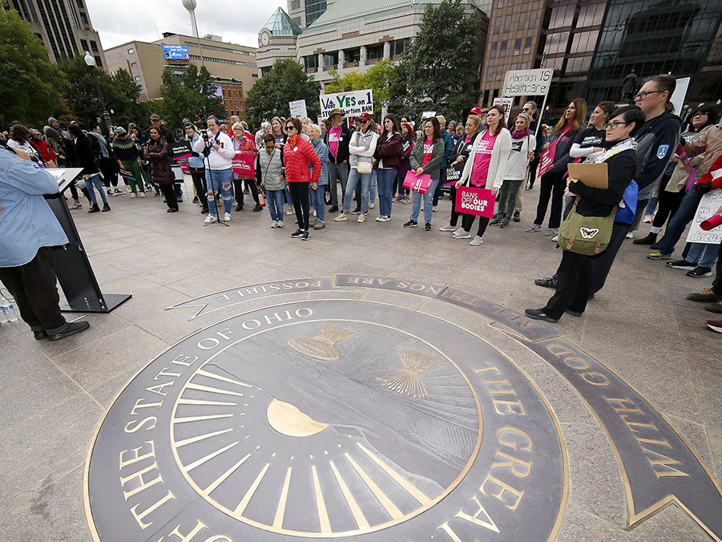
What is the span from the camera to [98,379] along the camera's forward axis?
8.92 ft

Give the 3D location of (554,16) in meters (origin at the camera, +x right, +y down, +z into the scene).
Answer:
(24.12, -31.69, 39.57)

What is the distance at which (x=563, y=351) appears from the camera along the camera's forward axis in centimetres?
290

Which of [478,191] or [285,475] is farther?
[478,191]

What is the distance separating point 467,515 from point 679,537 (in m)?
1.01

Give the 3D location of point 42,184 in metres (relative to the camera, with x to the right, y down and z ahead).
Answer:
(-2.77, -0.75, 2.94)

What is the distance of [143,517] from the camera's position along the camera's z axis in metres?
1.69

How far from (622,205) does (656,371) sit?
5.29 feet

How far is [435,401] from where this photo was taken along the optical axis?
2.33m

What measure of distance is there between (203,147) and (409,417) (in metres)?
7.01

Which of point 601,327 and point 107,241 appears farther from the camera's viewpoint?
point 107,241

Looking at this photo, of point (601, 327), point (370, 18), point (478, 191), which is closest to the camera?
point (601, 327)

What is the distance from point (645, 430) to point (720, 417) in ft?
2.13

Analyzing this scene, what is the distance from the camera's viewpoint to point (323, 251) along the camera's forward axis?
5528 mm

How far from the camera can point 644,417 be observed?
7.19 feet

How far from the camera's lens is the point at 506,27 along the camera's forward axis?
41.8m

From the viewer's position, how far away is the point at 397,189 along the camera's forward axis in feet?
33.1

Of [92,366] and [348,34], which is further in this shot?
[348,34]

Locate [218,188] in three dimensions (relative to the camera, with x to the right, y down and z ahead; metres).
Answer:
(-3.23, -1.89, 7.52)

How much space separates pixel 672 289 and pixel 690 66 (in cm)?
4543

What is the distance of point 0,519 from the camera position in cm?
173

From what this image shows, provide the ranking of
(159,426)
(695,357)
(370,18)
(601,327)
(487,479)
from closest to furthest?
1. (487,479)
2. (159,426)
3. (695,357)
4. (601,327)
5. (370,18)

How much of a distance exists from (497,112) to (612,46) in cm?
4705
